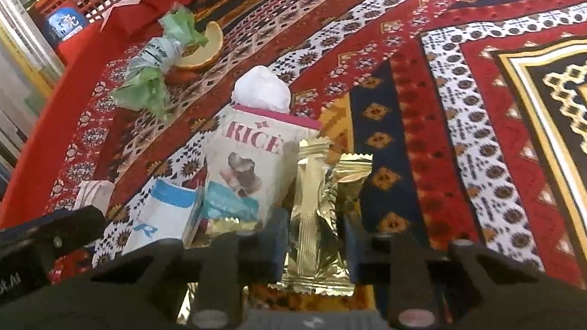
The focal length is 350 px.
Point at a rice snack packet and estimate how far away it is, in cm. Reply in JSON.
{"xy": [251, 154], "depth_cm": 20.0}
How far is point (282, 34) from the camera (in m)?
0.312
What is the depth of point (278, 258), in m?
0.091
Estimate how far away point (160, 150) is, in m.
0.264
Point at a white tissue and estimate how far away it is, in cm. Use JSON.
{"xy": [259, 87], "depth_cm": 22.5}
